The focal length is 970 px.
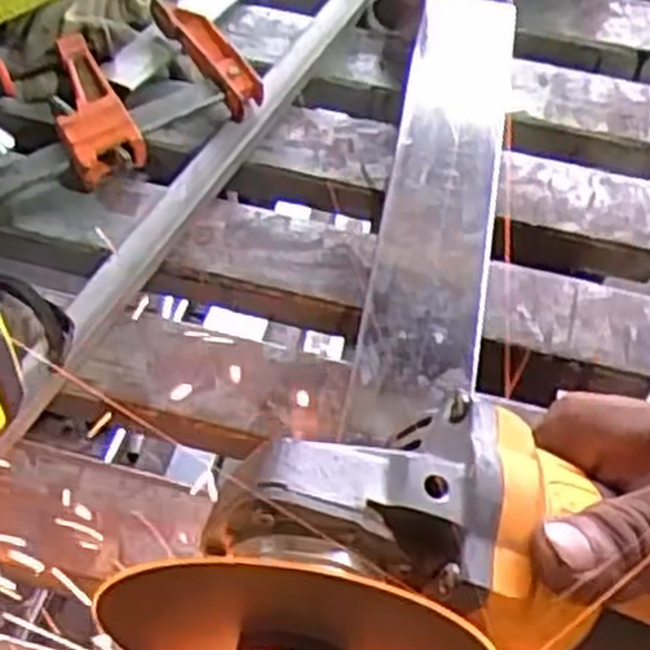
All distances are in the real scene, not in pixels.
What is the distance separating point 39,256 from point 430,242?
0.615ft

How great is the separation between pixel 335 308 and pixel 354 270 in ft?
0.074

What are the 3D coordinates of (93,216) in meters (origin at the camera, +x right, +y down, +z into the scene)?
(-0.110, -0.051, 0.459)

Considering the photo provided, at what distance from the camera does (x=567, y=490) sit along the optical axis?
0.294 m

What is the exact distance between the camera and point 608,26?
570 mm

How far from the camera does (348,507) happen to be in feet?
0.834

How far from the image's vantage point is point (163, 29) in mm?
516

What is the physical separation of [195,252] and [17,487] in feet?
0.450

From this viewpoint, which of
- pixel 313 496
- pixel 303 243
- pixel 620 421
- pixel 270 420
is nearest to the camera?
pixel 313 496

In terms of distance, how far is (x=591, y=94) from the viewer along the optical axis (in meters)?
0.530

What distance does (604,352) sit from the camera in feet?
1.432

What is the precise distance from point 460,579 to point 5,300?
0.843 ft

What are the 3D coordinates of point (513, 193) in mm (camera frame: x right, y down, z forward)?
(93, -65, 485)

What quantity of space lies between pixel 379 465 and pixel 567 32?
0.382 meters

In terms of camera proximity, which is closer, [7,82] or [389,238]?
[389,238]

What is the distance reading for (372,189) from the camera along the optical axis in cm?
48.6

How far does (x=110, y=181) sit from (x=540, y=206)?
0.211 metres

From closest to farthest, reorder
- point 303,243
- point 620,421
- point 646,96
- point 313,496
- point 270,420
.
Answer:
point 313,496, point 620,421, point 270,420, point 303,243, point 646,96

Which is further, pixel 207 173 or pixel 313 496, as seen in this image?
pixel 207 173

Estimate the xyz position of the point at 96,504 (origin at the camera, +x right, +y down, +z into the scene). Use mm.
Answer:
(-89, 70, 376)

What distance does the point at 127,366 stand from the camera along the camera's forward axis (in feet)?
1.358

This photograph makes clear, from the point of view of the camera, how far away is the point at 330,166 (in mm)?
491

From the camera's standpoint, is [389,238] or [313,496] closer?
[313,496]
